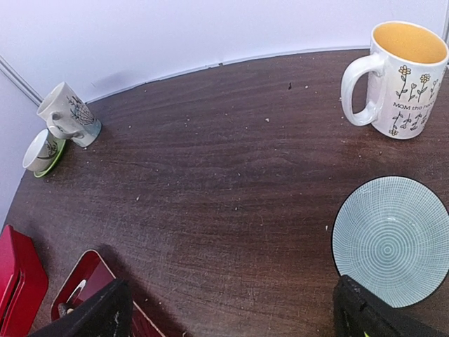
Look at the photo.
**Where do I need to move, side to side and up and down, to be pointing at the yellow-lined mug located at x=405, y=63?**
15.7 cm to the right; 10.8 cm up.

